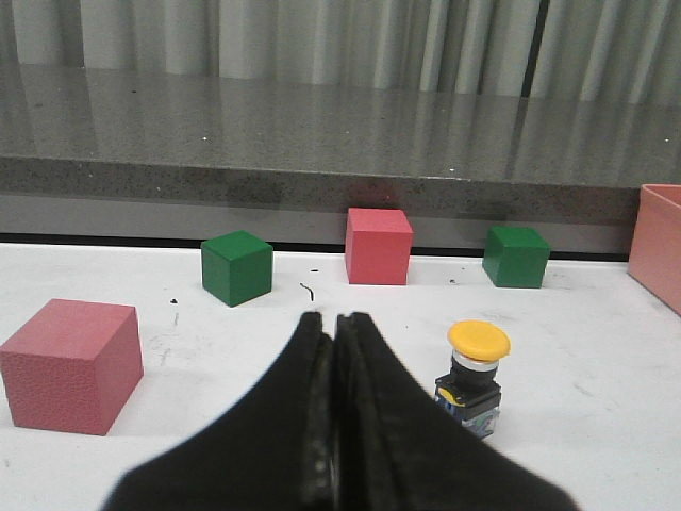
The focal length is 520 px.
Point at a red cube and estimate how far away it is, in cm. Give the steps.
Pixel: (71, 362)
Edges: (64, 430), (76, 302)
Apparent span = √((76 - 64)² + (430 - 302)²) = 129 px
True span ≈ 8.1 cm
Depth = focal length × true span / apparent span = 520 × 8.1 / 129 = 32.7 cm
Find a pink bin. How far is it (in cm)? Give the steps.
Pixel: (655, 247)
Edges: (654, 184), (654, 294)
Apparent span = 294 - 184 = 110 px
True span ≈ 11.8 cm
Depth = focal length × true span / apparent span = 520 × 11.8 / 110 = 55.8 cm
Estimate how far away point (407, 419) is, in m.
0.076
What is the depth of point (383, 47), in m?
1.022
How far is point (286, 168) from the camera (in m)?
0.557
